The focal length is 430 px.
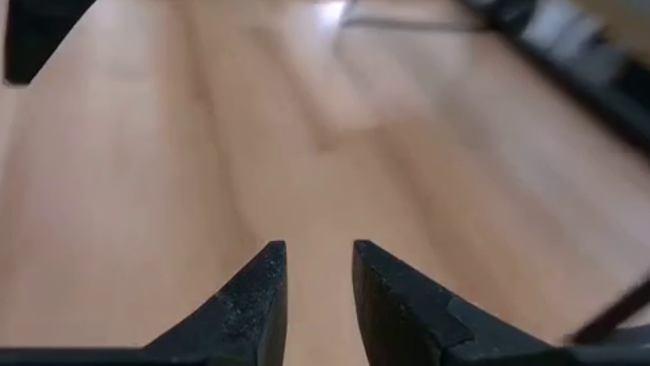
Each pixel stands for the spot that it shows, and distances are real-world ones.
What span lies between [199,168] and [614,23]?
0.241 m

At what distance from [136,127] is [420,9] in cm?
42.5

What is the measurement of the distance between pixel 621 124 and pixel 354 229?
0.331 m

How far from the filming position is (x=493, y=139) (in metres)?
0.397

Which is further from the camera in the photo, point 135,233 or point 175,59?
point 175,59

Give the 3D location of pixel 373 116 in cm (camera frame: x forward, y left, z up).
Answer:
(37.5, -4.0, 5.7)

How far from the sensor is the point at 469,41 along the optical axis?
1.763ft

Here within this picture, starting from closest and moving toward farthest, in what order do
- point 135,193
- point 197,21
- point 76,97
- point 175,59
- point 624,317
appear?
point 624,317 < point 135,193 < point 76,97 < point 175,59 < point 197,21

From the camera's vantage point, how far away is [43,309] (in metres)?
0.194

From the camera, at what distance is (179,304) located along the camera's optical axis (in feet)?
0.708

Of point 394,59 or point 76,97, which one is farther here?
point 394,59

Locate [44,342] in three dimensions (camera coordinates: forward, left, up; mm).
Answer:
(184, 127, -73)

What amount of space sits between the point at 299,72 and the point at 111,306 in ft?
0.873

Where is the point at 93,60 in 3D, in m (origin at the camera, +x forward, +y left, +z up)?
(0.339, 0.191, 0.101)

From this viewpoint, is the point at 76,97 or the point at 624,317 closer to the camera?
the point at 624,317

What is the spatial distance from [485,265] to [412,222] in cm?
5.4

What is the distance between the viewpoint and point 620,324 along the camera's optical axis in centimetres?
22.8

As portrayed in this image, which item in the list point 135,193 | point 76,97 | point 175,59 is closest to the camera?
point 135,193

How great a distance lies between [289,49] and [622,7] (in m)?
0.276

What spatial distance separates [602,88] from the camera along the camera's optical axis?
0.477 meters

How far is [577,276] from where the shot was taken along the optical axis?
31.1 centimetres

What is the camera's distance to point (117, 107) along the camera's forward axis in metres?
0.307

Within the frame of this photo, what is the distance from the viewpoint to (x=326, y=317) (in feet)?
0.771
